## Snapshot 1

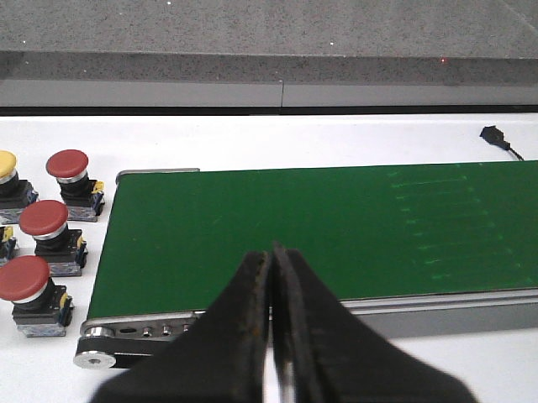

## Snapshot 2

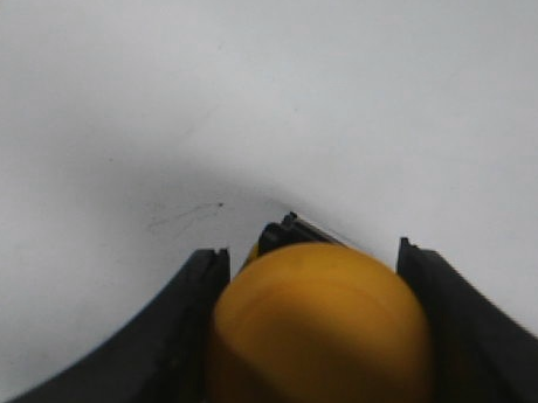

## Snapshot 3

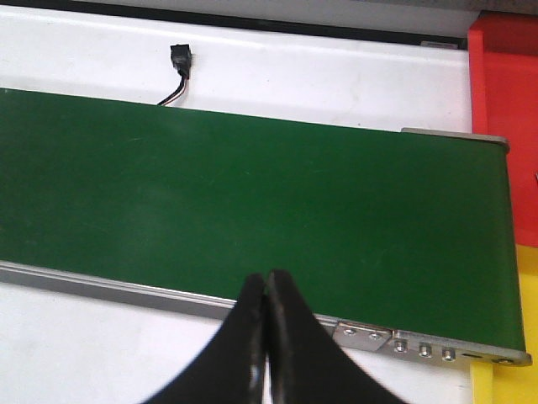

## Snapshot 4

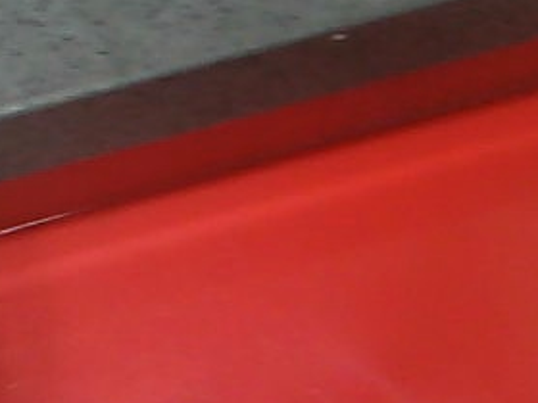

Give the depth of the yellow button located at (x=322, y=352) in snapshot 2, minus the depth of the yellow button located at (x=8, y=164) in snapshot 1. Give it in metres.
-0.300
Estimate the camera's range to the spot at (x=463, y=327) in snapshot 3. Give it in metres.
0.250
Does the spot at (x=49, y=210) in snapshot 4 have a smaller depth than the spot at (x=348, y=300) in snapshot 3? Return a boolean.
false
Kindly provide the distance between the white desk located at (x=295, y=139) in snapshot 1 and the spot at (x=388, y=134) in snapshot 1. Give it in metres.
0.131
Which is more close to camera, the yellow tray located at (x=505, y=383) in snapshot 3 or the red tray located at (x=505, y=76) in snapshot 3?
yellow tray
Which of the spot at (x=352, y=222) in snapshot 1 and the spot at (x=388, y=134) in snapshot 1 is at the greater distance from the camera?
spot at (x=388, y=134) in snapshot 1
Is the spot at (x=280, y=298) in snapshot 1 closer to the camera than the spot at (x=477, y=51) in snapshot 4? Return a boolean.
true
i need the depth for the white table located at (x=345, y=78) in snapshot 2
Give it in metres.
0.196
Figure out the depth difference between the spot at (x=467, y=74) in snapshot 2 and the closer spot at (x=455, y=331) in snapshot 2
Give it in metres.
0.109
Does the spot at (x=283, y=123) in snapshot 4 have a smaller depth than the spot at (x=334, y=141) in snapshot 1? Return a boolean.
true
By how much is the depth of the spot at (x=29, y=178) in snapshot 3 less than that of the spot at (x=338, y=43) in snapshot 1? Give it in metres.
0.237
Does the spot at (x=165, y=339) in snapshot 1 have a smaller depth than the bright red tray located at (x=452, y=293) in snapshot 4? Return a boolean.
true
